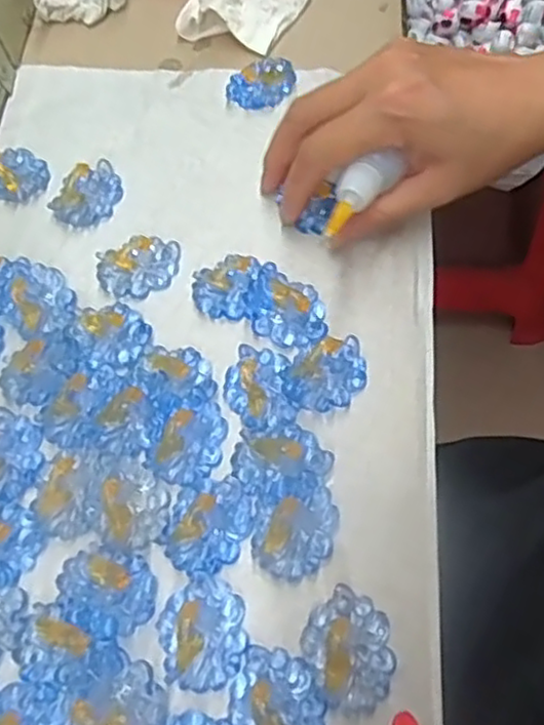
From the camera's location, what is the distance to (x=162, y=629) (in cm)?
25.2

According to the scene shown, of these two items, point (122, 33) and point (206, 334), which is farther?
point (122, 33)

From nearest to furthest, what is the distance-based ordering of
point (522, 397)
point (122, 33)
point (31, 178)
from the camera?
point (31, 178)
point (122, 33)
point (522, 397)

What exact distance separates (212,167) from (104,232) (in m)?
0.064

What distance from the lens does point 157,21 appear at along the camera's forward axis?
15.63 inches

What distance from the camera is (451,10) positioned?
2.143 ft

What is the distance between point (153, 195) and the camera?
13.36 inches

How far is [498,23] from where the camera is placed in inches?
25.69

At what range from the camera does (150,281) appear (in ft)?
1.046

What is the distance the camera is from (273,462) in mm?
273

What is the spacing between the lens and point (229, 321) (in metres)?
0.307

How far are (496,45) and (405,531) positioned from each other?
0.564 meters

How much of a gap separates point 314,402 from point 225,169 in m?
0.137

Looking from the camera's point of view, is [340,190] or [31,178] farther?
[31,178]

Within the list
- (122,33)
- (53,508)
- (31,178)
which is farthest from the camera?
(122,33)

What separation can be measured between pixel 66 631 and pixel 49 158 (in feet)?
0.755

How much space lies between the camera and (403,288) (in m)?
0.304

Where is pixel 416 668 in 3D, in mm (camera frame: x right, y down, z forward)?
(50, 105, 244)

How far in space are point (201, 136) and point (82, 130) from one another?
0.063m

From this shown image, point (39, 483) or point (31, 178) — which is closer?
point (39, 483)

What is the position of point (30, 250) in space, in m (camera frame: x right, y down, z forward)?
(-0.116, -0.054, 0.330)

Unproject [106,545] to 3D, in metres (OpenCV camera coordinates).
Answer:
(-0.062, 0.068, 0.264)

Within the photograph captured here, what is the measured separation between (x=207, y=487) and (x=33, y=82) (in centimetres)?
25.8
